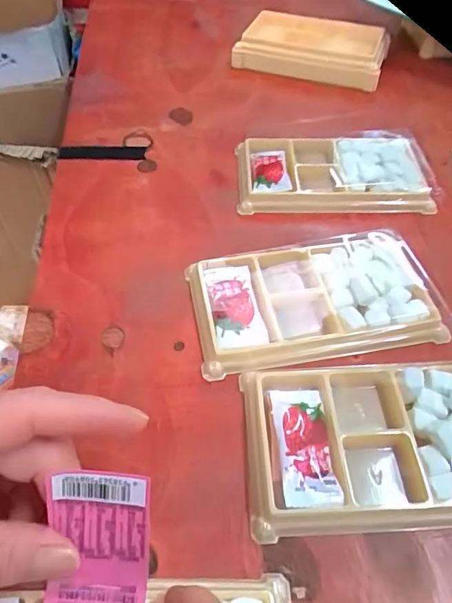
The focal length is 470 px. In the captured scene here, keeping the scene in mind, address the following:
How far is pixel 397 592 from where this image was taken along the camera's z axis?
18.7cm

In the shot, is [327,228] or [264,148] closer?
[327,228]

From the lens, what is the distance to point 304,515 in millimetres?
195

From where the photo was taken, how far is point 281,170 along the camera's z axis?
0.340m

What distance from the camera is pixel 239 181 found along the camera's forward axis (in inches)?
13.88

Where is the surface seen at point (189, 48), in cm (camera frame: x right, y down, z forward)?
(-4.1, -27.8, 51.7)

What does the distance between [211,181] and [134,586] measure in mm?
264

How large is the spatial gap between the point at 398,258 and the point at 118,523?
21.2cm

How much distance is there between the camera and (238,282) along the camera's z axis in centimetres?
27.3

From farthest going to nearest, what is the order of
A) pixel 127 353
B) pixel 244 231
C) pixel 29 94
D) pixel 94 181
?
1. pixel 29 94
2. pixel 94 181
3. pixel 244 231
4. pixel 127 353

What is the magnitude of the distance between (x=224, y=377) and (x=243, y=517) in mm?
69

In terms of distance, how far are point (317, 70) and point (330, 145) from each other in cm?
12.1

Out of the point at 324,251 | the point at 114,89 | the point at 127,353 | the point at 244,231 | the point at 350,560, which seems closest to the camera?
the point at 350,560

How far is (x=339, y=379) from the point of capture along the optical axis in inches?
9.34

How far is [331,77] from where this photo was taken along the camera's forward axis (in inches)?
17.40

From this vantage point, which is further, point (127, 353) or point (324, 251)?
point (324, 251)

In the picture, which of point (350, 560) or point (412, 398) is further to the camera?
point (412, 398)

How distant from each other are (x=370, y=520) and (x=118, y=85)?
1.400ft

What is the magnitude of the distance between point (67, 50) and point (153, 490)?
1.329 metres

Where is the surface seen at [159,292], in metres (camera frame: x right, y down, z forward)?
(-0.040, -0.006, 0.282)

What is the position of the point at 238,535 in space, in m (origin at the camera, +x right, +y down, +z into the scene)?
(0.005, 0.100, 0.200)

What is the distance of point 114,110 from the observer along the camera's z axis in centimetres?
43.1

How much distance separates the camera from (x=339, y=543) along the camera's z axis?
19.8 cm
